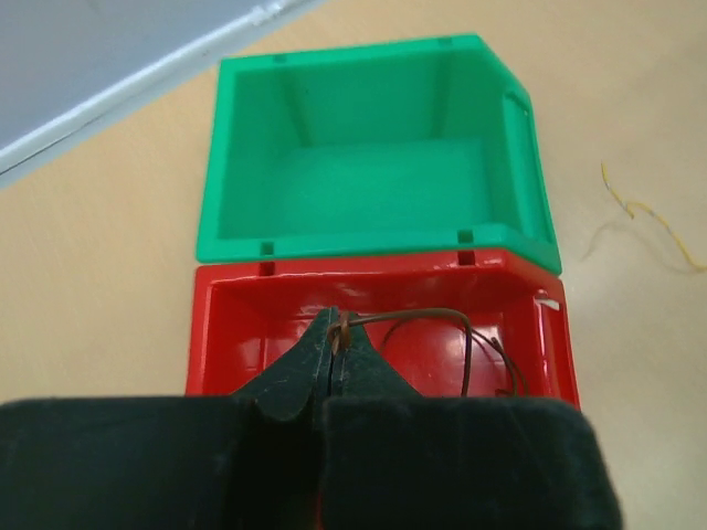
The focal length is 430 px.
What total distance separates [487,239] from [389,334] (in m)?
0.09

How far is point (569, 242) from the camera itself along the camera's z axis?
26.5 cm

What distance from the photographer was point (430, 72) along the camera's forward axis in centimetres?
23.9

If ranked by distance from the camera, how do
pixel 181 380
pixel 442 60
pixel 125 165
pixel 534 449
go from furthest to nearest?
pixel 125 165
pixel 181 380
pixel 442 60
pixel 534 449

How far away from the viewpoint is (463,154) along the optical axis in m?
0.29

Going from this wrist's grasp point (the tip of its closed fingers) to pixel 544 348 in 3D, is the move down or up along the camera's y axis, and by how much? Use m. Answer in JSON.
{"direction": "down", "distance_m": 0.021}

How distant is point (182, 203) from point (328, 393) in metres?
0.26

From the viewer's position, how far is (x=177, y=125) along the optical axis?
32.7cm

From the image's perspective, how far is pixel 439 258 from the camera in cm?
18.8

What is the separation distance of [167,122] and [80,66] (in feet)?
0.25

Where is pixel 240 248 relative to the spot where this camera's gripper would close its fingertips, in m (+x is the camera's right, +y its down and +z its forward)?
(-0.047, -0.026, 0.047)

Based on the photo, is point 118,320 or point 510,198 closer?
point 510,198

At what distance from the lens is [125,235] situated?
30.0 centimetres

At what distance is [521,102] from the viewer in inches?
9.83

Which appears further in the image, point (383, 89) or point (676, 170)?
point (676, 170)

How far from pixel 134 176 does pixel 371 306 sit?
0.692ft

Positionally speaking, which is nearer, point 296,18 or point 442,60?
point 442,60

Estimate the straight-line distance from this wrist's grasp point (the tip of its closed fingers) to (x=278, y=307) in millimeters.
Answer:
91

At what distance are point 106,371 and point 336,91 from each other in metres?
0.22

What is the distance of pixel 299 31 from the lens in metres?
0.34

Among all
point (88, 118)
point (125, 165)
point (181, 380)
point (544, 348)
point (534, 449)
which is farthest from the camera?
point (88, 118)

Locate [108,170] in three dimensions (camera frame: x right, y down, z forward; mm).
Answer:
(-185, -75, 320)

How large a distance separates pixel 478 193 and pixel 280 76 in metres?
0.14

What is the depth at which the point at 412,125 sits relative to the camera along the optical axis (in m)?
0.28

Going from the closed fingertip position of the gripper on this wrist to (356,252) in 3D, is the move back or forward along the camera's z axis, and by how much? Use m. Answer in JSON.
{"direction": "forward", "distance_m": 0.044}

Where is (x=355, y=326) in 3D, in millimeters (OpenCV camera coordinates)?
(0, 16, 123)

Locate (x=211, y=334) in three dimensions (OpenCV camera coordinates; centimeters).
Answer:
(-6.4, 2.8, 18.9)
